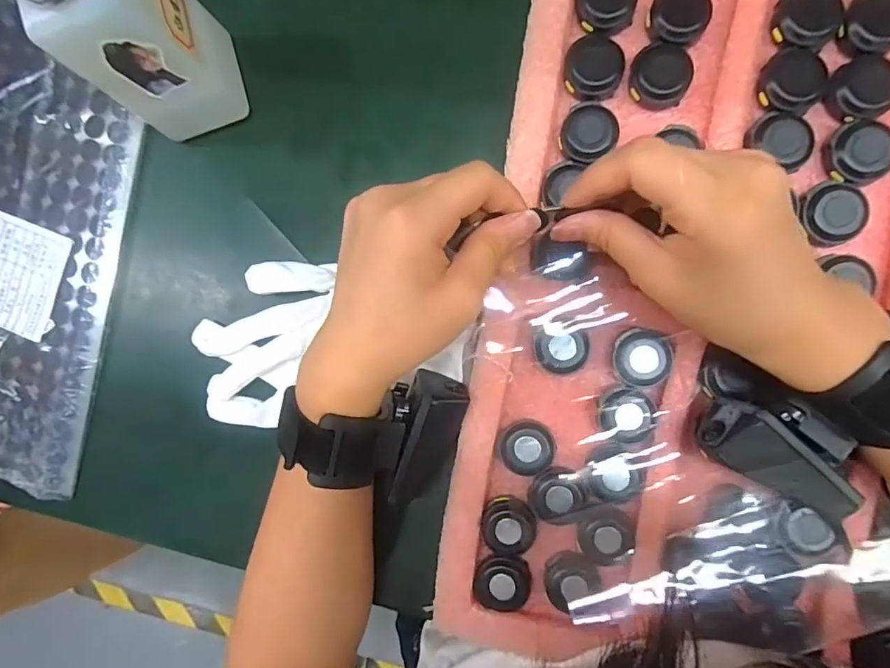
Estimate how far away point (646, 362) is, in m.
0.267
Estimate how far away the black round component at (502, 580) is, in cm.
28.4
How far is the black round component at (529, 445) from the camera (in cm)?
28.2
